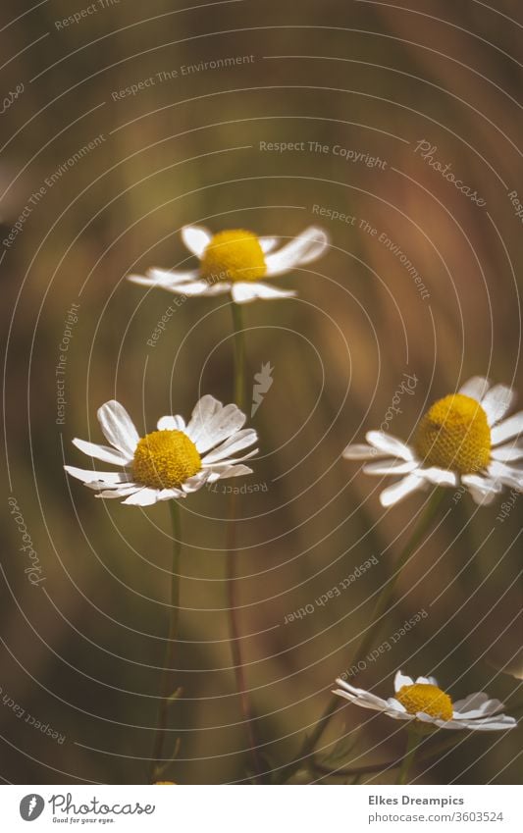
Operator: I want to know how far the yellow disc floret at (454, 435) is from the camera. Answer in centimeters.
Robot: 13.7 centimeters.
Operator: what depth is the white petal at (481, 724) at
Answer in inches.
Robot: 5.6 inches.
